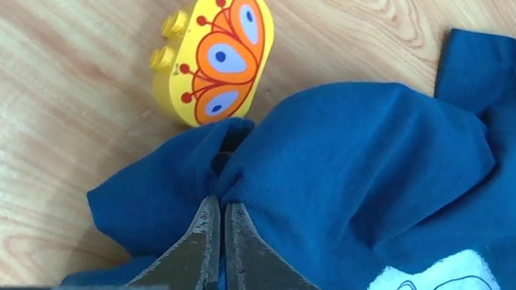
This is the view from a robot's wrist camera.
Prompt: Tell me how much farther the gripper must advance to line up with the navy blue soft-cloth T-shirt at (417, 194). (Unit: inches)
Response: approximately 1.9 in

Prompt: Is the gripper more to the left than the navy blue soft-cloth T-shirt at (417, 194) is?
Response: yep

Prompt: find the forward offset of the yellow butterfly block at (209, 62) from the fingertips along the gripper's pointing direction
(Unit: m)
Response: approximately 0.065 m

